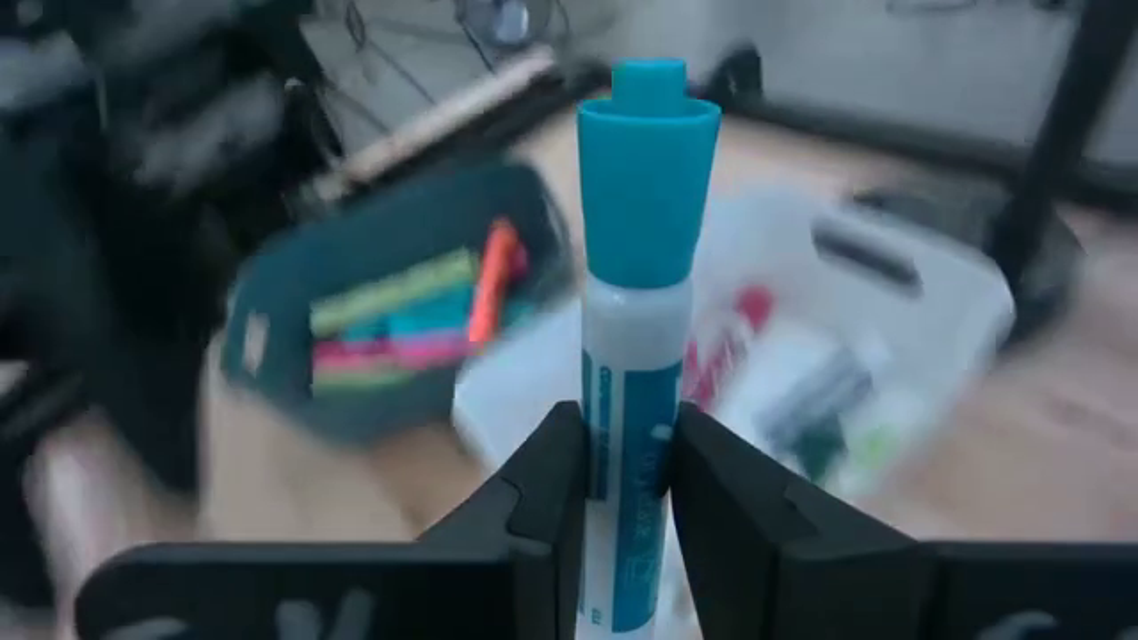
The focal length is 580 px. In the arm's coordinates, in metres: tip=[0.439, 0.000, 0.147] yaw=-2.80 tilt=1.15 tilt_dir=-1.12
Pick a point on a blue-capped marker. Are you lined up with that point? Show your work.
Blue-capped marker: pixel (639, 303)
Spot straight below the gripper: (628, 420)
Gap right in the image: about 0.007 m
Gap up in the image: about -0.008 m, ignoring height (the point only appears above the landing spot because of the viewpoint)
Image right, in the arm's axes = (cos(yaw), sin(yaw)) = (cos(-2.80), sin(-2.80)) = (-0.942, -0.335)
Image up, in the arm's axes = (-sin(yaw), cos(yaw)) = (0.335, -0.942)
Move = gap right * image right + gap up * image up = 0.007 * (-0.942, -0.335) + (-0.008) * (0.335, -0.942) = (-0.009, 0.005) m
Target = tip + move = (0.439, 0.000) + (-0.009, 0.005) = (0.430, 0.005) m
Distance to move = sqrt((-0.009)^2 + 0.005^2) = 0.010 m
Lined up (within 0.02 m)? 0.010 < 0.02, so yes
